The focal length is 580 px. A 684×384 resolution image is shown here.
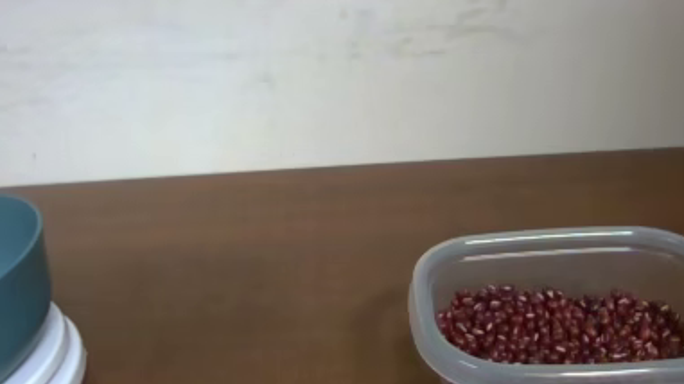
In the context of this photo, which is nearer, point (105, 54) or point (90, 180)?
point (105, 54)

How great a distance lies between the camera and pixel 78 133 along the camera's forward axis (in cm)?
62.7

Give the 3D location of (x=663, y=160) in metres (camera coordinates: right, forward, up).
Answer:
(0.326, 0.589, 0.032)

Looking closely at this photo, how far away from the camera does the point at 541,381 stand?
0.232m

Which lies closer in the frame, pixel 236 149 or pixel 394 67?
pixel 394 67

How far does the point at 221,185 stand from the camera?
0.611m

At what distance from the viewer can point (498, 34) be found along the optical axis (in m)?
0.573

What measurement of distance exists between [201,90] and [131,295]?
24.6 centimetres

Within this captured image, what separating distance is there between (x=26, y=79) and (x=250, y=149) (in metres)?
0.237

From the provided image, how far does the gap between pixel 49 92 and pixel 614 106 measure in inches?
22.89

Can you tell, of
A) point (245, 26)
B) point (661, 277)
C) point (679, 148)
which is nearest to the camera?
point (661, 277)

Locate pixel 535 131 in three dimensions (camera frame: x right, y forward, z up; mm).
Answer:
(203, 614, 62)

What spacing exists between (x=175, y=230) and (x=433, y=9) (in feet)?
1.043

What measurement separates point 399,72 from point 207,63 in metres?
0.192

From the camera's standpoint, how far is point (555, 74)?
58.8 centimetres

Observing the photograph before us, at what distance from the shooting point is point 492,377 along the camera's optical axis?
237 millimetres

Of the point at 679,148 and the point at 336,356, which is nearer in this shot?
the point at 336,356

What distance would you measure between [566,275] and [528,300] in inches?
1.11

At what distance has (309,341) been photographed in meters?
0.375

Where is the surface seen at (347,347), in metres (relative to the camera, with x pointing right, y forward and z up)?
(0.003, 0.367, -0.099)

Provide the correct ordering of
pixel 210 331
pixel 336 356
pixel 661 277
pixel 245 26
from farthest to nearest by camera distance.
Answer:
pixel 245 26 > pixel 210 331 > pixel 336 356 > pixel 661 277

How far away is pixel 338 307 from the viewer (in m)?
0.405

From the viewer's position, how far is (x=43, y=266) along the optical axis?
0.322 m
